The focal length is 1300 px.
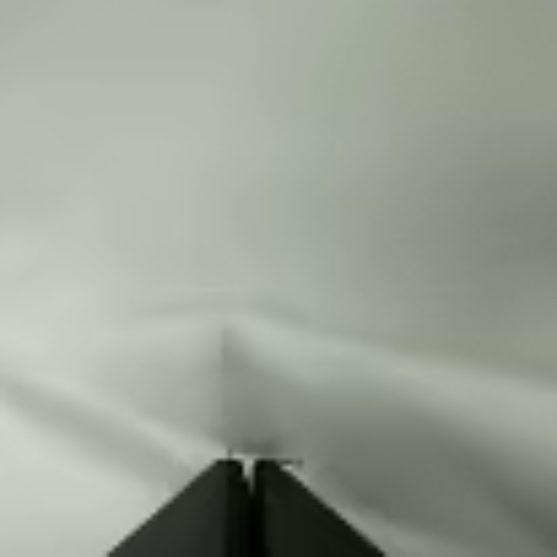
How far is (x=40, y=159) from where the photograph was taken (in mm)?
199

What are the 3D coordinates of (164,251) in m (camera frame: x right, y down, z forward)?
(-0.017, -0.004, 0.194)

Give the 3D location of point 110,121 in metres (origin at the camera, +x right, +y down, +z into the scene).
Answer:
(-0.025, -0.024, 0.196)

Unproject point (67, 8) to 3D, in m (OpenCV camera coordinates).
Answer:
(-0.032, -0.041, 0.196)

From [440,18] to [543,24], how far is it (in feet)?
0.05

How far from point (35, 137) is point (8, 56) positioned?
1.3 centimetres

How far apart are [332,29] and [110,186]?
4.0 cm

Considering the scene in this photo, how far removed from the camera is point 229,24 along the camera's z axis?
0.632ft

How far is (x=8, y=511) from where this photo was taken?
0.21 meters

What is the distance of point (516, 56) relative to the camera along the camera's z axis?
0.597 feet

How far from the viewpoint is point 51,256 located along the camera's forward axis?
0.20 metres

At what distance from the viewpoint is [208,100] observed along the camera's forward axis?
19.2 centimetres

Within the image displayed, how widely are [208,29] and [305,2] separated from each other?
0.58 inches

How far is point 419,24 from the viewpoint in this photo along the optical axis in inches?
7.29

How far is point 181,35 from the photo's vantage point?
0.630ft

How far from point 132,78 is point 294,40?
0.03 metres

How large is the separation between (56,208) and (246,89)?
1.39 inches

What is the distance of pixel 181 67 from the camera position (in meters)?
0.19
